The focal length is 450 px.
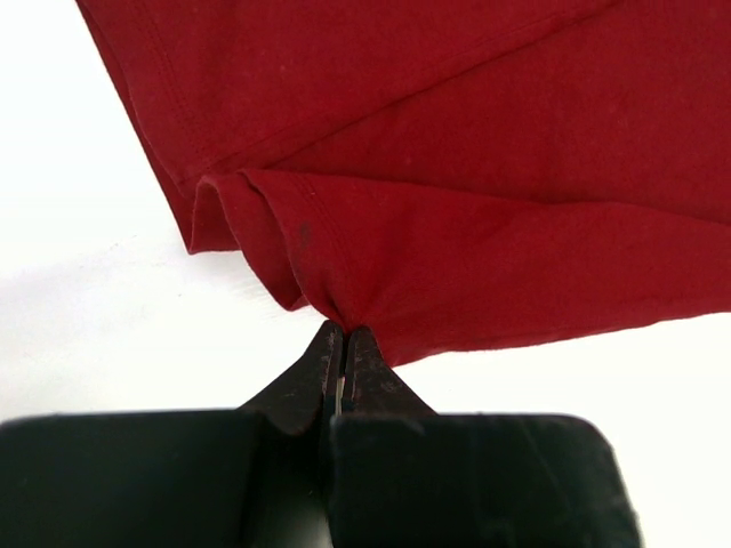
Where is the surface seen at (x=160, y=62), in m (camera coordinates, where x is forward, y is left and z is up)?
(0.203, 0.096, 0.100)

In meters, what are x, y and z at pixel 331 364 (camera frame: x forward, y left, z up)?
(0.104, 0.009, -0.020)

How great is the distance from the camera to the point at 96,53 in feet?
0.716

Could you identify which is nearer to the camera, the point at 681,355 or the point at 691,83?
the point at 691,83

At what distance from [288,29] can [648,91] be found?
7.15 inches

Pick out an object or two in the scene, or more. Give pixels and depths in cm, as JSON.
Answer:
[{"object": "red cloth", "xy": [457, 137], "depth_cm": 22.7}]

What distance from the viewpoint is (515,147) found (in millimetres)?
229

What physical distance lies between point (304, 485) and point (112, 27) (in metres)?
0.233

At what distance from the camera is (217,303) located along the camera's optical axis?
0.248 meters

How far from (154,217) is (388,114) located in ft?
0.441

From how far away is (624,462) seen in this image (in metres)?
0.275

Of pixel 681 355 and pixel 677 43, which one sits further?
pixel 681 355

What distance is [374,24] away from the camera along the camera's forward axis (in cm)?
20.9

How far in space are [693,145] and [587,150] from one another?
5.6 centimetres

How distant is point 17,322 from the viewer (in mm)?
247

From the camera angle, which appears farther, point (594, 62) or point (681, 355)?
point (681, 355)

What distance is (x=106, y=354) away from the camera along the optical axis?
0.253 m

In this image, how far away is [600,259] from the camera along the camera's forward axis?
215 mm
